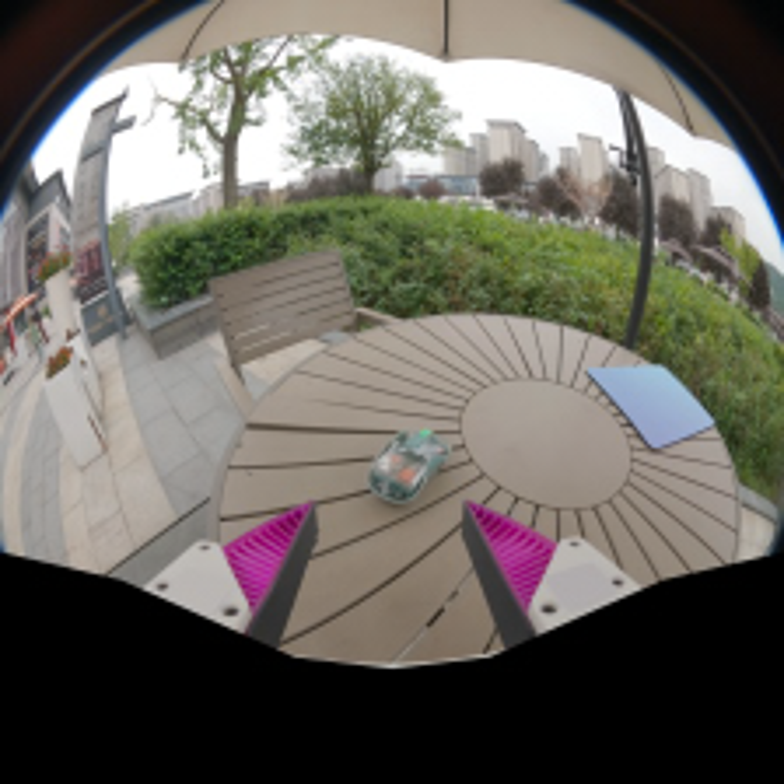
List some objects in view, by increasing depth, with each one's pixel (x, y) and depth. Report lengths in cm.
- clear plastic container: [407, 463]; 29.1 cm
- brown wooden chair: [299, 299]; 95.6 cm

